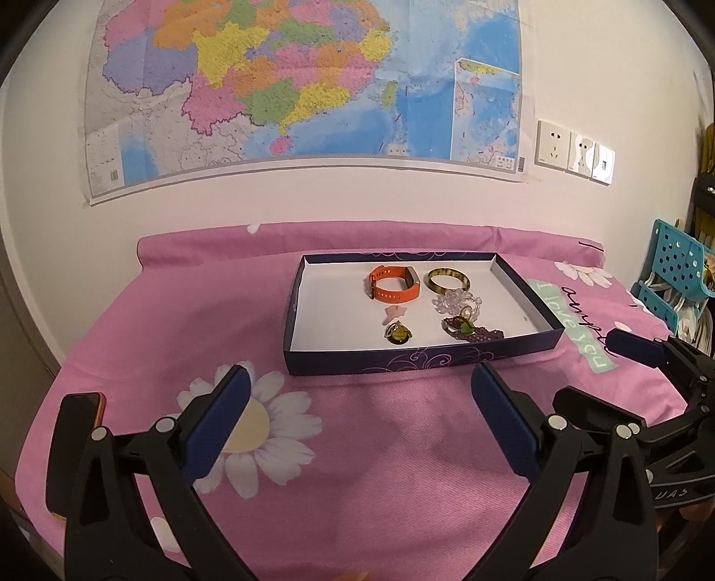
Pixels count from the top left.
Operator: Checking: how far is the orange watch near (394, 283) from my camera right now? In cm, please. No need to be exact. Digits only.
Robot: 37
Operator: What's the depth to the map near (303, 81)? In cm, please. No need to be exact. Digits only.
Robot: 33
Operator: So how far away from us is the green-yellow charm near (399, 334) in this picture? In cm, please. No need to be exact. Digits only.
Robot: 28
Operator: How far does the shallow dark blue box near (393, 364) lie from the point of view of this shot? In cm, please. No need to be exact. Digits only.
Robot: 24
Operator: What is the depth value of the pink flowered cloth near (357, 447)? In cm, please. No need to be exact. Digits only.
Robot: 18
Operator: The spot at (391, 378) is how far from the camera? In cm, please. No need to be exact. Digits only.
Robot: 24
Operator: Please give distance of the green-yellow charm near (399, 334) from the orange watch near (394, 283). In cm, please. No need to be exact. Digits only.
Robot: 10
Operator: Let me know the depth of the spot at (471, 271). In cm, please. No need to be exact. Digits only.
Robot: 40
